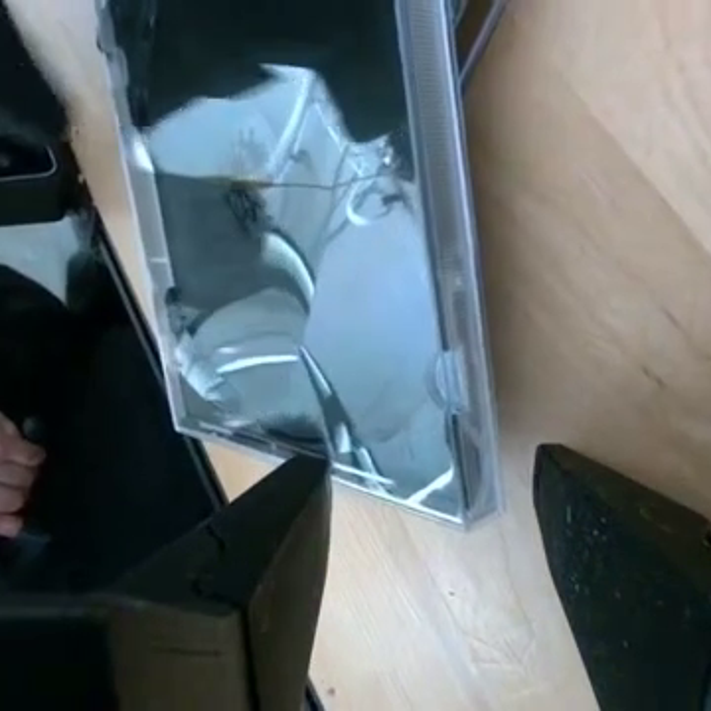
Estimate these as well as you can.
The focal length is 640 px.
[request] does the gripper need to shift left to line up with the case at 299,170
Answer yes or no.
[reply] yes
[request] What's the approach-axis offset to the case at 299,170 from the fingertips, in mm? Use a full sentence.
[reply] In the pointing direction, the distance still to close between the jaws and the case at 299,170 is 26 millimeters.
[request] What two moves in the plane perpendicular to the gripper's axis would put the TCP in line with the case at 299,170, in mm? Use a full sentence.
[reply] In the gripper's frame, pointing the fingers straight at the case at 299,170 calls for a shift of 25 millimeters left and 47 millimeters up.
